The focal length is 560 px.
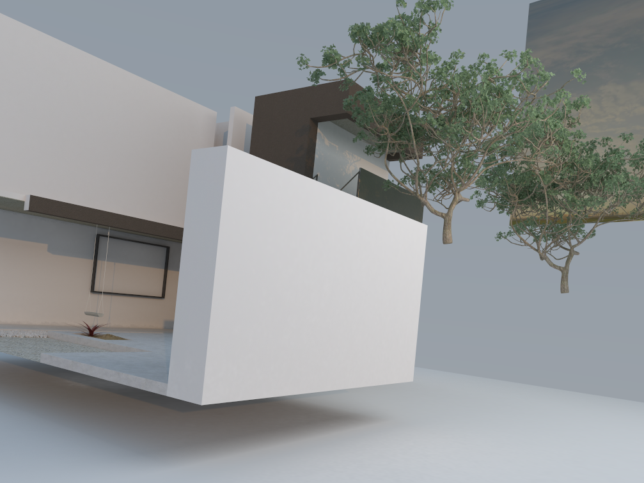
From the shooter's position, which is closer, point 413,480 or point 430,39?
point 413,480

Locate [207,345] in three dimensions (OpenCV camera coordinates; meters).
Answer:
(-1.03, 0.93, 5.02)

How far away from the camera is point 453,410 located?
32.4 feet

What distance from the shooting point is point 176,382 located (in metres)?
5.19

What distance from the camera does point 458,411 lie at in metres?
9.80

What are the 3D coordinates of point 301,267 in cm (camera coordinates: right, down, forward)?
(-22, 28, 611)

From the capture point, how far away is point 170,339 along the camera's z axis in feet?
33.7

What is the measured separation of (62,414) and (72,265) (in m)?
5.89

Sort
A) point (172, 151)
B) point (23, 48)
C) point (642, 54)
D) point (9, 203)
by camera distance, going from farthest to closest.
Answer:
point (642, 54), point (172, 151), point (23, 48), point (9, 203)

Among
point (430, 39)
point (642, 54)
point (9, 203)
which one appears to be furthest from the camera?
point (642, 54)

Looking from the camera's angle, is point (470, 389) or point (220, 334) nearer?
point (220, 334)

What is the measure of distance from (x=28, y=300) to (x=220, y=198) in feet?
26.2

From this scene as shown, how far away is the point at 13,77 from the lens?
439 inches

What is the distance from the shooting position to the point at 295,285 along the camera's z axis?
603cm

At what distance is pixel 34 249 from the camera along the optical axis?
11382mm

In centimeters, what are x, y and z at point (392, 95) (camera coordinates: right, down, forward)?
(135, -280, 1116)

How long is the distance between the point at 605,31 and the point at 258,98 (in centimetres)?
1424

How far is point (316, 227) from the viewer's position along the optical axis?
6.32m

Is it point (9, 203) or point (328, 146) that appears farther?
point (328, 146)

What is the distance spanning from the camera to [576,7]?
2195 cm

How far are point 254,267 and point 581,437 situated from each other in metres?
6.20

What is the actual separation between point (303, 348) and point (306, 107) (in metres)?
7.99

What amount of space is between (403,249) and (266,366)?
3103mm
